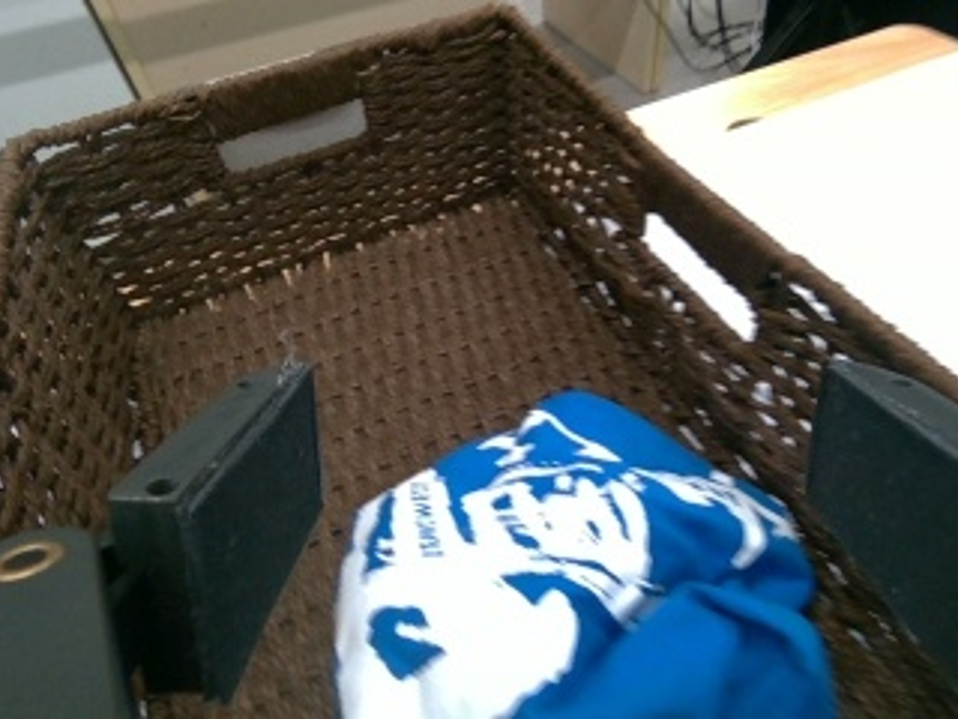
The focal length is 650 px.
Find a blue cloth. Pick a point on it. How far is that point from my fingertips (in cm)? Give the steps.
Where the fingertips would meet: pixel (552, 402), depth ≈ 11.4 cm
Blue cloth: pixel (582, 597), depth ≈ 18.4 cm
Ahead = object depth − fingertip depth = 18.4 − 11.4 = 7.0 cm
Right of the fingertips ≈ 1.4 cm
Down from the fingertips ≈ 6.0 cm
Distance = √(ahead² + right² + down²) = √(7.0² + 1.4² + 6.0²) = 9.3 cm
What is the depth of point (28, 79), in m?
1.18
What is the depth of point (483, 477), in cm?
25.0
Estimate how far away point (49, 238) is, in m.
0.29
